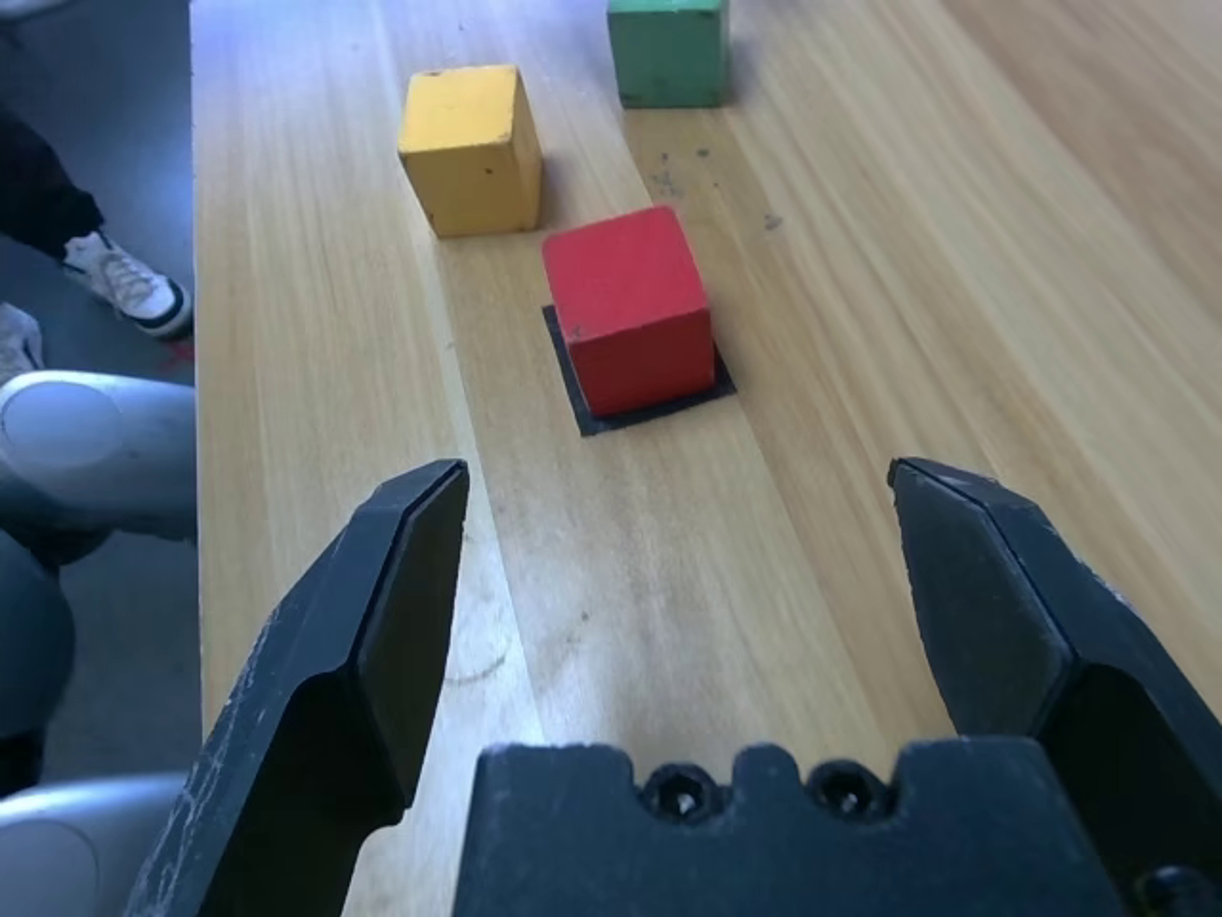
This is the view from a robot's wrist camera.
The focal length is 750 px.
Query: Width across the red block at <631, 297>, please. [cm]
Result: About 4.0 cm.
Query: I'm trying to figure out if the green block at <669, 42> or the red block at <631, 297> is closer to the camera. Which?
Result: The red block.
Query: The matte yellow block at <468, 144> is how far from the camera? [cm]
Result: About 24.6 cm.
